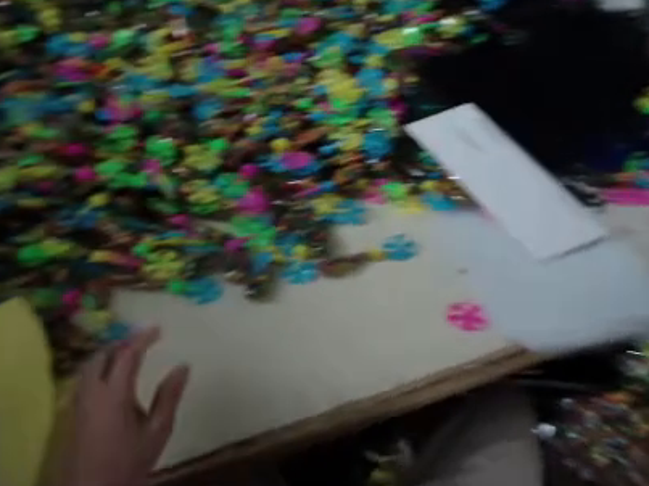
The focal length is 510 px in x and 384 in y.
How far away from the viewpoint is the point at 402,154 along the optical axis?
72.3 cm

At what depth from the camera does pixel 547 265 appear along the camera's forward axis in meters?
0.66

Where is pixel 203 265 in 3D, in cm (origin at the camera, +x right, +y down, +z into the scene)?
(-14.7, 3.5, 62.1)

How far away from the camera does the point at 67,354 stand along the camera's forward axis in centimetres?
52.8

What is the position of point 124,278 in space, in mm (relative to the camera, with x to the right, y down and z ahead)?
(-251, 57, 641)

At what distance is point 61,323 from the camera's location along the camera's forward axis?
55.4 cm

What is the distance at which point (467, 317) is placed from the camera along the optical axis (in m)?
0.57

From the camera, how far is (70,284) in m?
0.58

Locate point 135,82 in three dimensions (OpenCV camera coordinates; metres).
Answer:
(-0.270, -0.304, 0.711)

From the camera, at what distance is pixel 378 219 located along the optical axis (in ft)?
2.30

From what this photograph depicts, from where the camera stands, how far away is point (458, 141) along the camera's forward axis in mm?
703

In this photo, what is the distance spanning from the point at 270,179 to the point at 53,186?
0.27 metres

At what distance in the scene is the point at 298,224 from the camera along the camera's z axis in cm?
66.1
